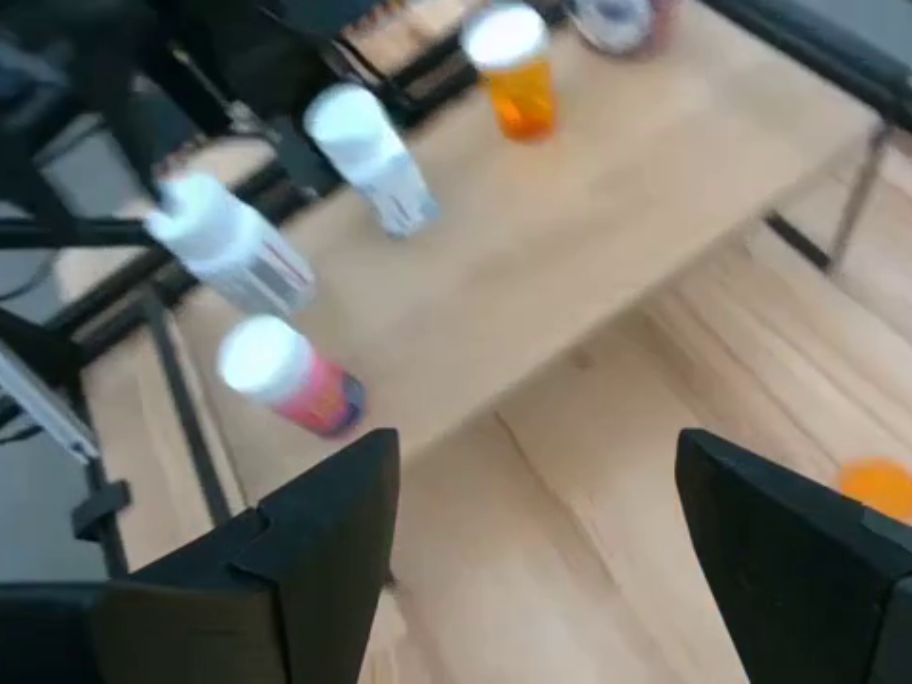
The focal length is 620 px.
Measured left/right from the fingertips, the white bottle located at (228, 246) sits 5.7 in to the left.
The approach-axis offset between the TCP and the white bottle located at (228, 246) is 8.7 in.
